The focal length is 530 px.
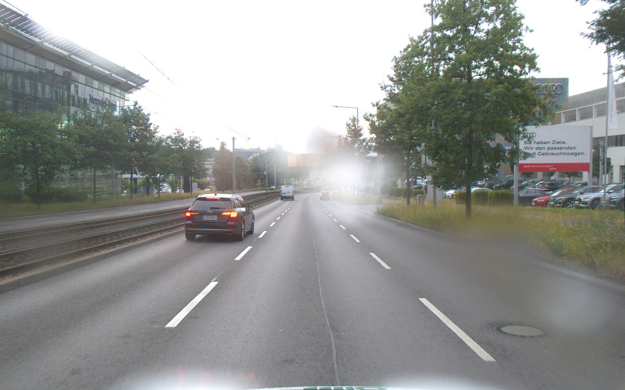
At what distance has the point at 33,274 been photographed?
875 centimetres

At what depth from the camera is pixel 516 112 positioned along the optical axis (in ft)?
66.3

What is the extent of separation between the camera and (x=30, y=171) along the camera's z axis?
137 ft

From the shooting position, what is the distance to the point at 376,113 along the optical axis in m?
34.8

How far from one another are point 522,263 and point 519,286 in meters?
3.25

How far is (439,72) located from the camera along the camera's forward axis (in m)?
22.9

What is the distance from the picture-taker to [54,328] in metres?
5.85

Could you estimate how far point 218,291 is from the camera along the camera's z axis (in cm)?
808

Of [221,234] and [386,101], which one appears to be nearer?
[221,234]

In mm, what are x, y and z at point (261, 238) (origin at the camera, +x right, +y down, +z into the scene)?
(-1876, 1496, 17662)

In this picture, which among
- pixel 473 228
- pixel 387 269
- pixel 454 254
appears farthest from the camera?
pixel 473 228

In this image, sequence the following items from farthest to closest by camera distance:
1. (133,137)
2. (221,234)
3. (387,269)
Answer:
(133,137)
(221,234)
(387,269)

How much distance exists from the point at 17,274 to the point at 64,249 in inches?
195

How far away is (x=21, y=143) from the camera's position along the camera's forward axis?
4189cm

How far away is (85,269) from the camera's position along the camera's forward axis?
10138 mm

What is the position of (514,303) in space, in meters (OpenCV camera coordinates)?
(2.80, 1.52, 7.48)

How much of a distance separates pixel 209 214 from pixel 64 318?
8.66m

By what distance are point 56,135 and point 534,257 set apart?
134ft

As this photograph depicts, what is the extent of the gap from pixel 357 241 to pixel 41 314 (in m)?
11.3

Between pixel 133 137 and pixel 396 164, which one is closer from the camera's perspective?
pixel 396 164

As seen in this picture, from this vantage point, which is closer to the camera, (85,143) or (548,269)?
(548,269)

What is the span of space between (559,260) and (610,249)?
1021 mm

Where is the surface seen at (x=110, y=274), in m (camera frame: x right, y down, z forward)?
(-3.82, 1.45, 9.70)
